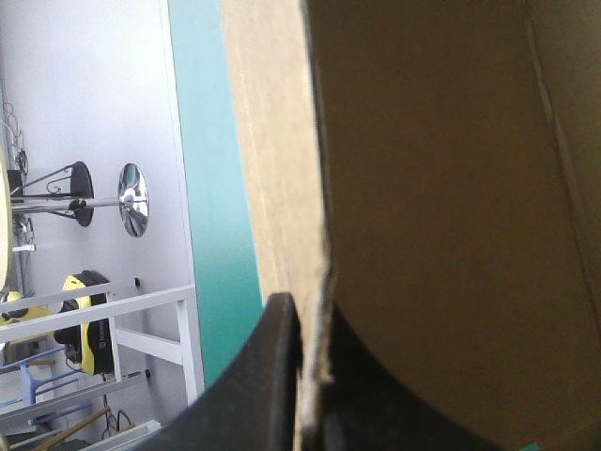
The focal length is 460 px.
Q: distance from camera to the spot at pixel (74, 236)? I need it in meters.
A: 3.770 meters
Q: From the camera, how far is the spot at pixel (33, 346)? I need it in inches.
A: 154.8 inches
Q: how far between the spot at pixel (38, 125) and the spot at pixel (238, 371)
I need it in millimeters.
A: 4813 millimeters
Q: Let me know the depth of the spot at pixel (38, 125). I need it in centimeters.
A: 423.2 centimeters
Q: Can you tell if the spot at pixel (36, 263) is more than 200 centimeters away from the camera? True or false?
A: True
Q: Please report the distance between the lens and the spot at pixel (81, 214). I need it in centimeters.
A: 362.5 centimeters
